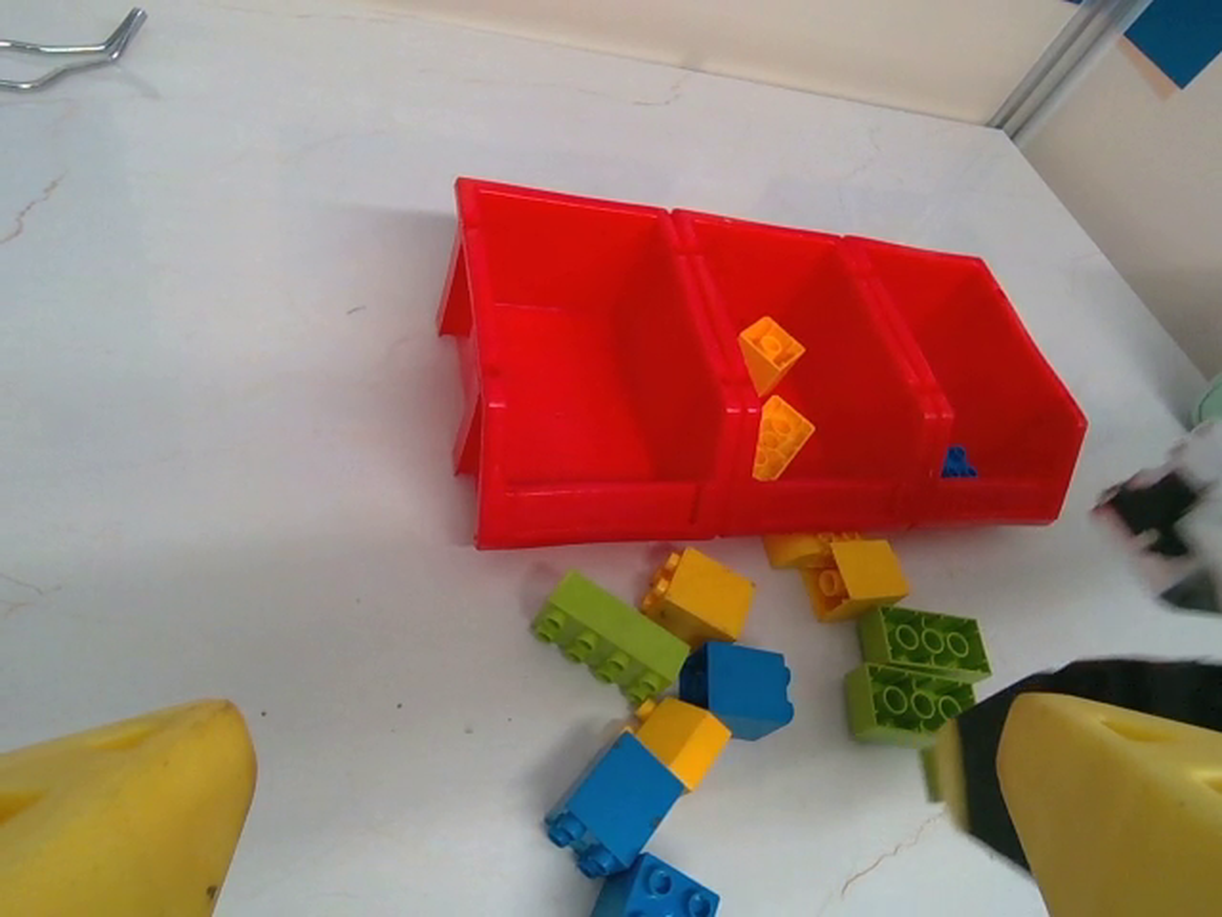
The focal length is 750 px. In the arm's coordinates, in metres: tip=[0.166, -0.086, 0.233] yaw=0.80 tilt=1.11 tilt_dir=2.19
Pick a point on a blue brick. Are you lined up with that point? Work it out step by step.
Blue brick: pixel (617, 803)
Spot straight below the gripper: (406, 908)
Error right in the image ≈ 0.068 m
Error up in the image ≈ 0.033 m
Image right, in the arm's axes = (cos(yaw), sin(yaw)) = (cos(0.80), sin(0.80)) = (0.697, 0.717)
Image up, in the arm's axes = (-sin(yaw), cos(yaw)) = (-0.717, 0.697)
Move = error right × image right + error up × image up = 0.068 × (0.697, 0.717) + 0.033 × (-0.717, 0.697) = (0.024, 0.072) m
New position = tip + move = (0.166, -0.086) + (0.024, 0.072) = (0.190, -0.014) m
Length of the move = √(0.024² + 0.072²) = 0.076 m
Lined up (within 0.02 m)? 0.076 ≥ 0.02, so no
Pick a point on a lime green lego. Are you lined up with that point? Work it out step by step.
Lime green lego: pixel (905, 639)
Spot straight below the gripper: (406, 908)
Error right in the image ≈ 0.232 m
Error up in the image ≈ 0.125 m
Image right, in the arm's axes = (cos(yaw), sin(yaw)) = (cos(0.80), sin(0.80)) = (0.697, 0.717)
Image up, in the arm's axes = (-sin(yaw), cos(yaw)) = (-0.717, 0.697)
Move = error right × image right + error up × image up = 0.232 × (0.697, 0.717) + 0.125 × (-0.717, 0.697) = (0.072, 0.253) m
New position = tip + move = (0.166, -0.086) + (0.072, 0.253) = (0.238, 0.167) m
Length of the move = √(0.072² + 0.253²) = 0.263 m
Lined up (within 0.02 m)? 0.263 ≥ 0.02, so no
